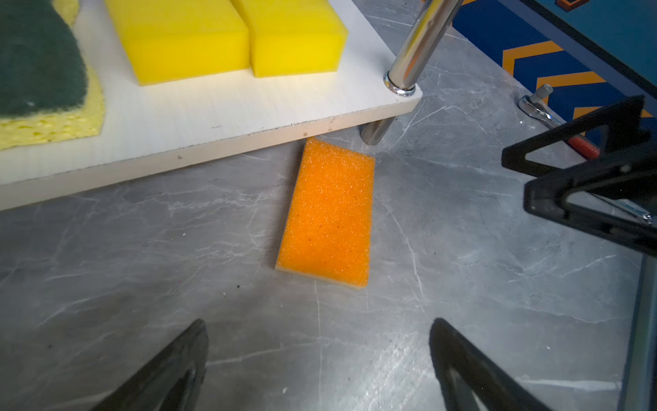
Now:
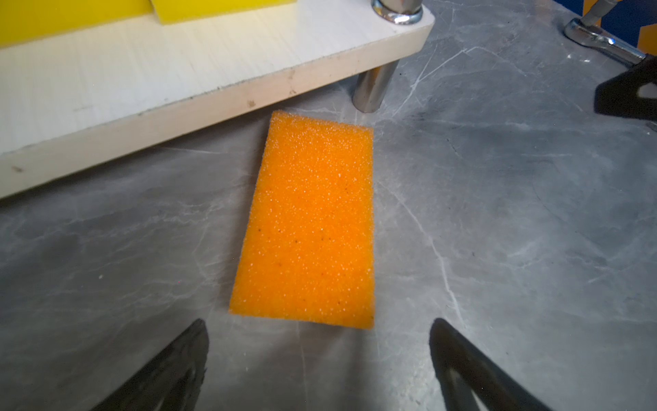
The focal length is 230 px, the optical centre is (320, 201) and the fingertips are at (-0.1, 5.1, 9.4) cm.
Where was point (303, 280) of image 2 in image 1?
[324, 251]
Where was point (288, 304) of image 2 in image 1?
[315, 264]
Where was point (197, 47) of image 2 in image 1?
[277, 95]
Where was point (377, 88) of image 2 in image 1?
[380, 129]
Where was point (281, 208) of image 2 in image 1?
[312, 203]
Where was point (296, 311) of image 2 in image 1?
[319, 269]
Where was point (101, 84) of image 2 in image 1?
[224, 112]
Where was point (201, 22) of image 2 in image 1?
[278, 78]
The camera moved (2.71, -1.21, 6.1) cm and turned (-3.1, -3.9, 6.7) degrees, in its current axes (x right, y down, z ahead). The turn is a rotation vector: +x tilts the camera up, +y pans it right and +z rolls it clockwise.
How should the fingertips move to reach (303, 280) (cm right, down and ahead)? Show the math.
In image 1: (324, 251)
Lens distortion: small
Without the rotation = (324, 251) rotated by (3.1, 3.9, -6.7) degrees = (345, 237)
Shift in y = 237 − 280 = -43 px
Pixels from centre = 237 − 201 = 36 px
Depth = (focal length × move down − pixels from centre × move ahead) ÷ shift = (230 × (-1.21) − 36 × 6.1) ÷ (-43) = (-278.3 − 219.6) ÷ (-43) = -497.9 ÷ (-43) = 11.6 cm
Right of the camera ≈ -0.9 cm
Down from the camera ≈ 3.7 cm
Offset = (right, down, depth) − fingertips = (-0.9, 3.7, 11.6) − (-0.1, 5.1, 9.4) = (-0.8, -1.4, 2.2) cm
If I closed now, would that point be between the fingertips? no
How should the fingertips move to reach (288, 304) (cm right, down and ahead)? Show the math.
In image 1: (315, 264)
Lens distortion: small
Without the rotation = (315, 264) rotated by (3.1, 3.9, -6.7) degrees = (337, 250)
Shift in y = 250 − 304 = -54 px
Pixels from centre = 250 − 201 = 49 px
Depth = (focal length × move down − pixels from centre × move ahead) ÷ shift = (230 × (-1.21) − 49 × 6.1) ÷ (-54) = (-278.3 − 298.9) ÷ (-54) = -577.2 ÷ (-54) = 10.7 cm
Right of the camera ≈ -1.5 cm
Down from the camera ≈ 4.5 cm
Offset = (right, down, depth) − fingertips = (-1.5, 4.5, 10.7) − (-0.1, 5.1, 9.4) = (-1.4, -0.6, 1.3) cm
If I closed now, would that point be between the fingertips? maybe
